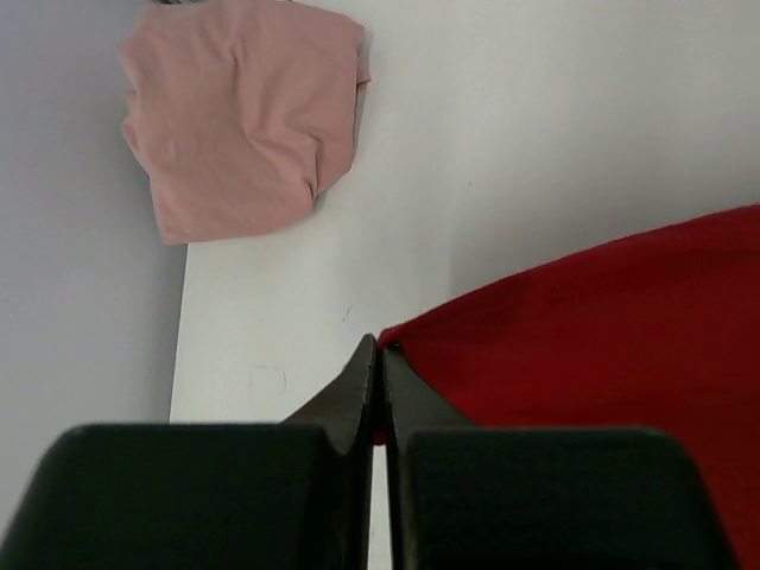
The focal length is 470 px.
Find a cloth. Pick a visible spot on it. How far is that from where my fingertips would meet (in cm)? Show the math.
Where the fingertips would meet: pixel (378, 344), depth: about 14.9 cm
Cloth: pixel (239, 125), depth: about 39.0 cm
Ahead = object depth - fingertip depth = 39.0 - 14.9 = 24.1 cm
Right of the fingertips: about -12.1 cm
Down from the fingertips: about -15.6 cm
Straight-line distance = sqrt(ahead^2 + right^2 + down^2) = sqrt(24.1^2 + (-12.1)^2 + (-15.6)^2) = 31.2 cm
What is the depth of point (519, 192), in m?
0.342
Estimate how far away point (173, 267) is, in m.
0.514
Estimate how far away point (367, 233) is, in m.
0.399
